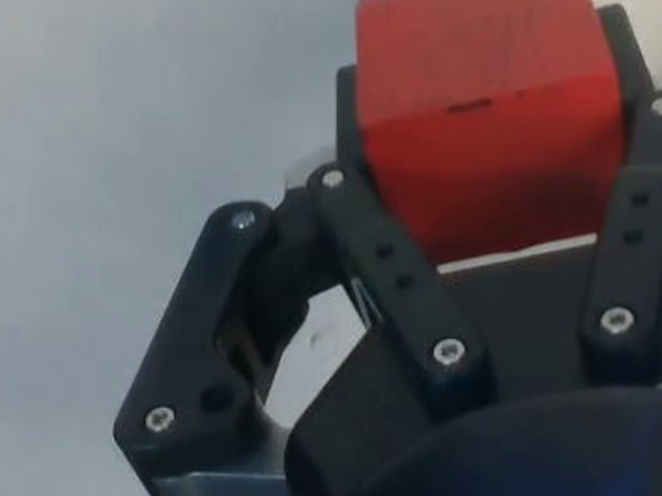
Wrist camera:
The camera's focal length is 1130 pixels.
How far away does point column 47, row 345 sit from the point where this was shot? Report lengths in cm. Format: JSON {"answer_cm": 46.1}
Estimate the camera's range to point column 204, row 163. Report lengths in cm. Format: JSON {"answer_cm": 39.5}
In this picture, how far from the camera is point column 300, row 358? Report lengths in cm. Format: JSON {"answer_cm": 45.8}
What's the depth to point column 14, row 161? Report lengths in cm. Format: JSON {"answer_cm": 40.0}
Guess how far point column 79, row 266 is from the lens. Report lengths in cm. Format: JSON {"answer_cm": 43.1}
